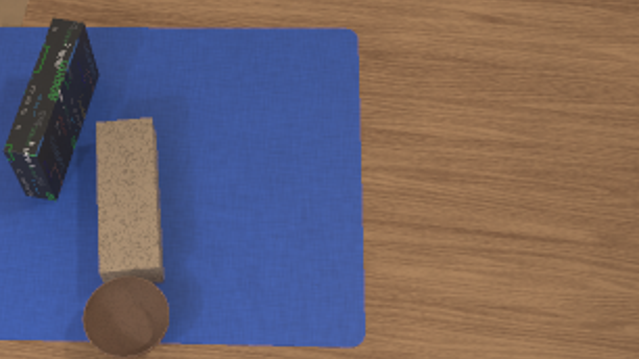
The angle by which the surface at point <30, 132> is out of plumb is 89°.
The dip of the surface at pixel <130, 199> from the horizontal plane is 0°.
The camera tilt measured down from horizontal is 60°.
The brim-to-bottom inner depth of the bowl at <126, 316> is 3.1 cm.
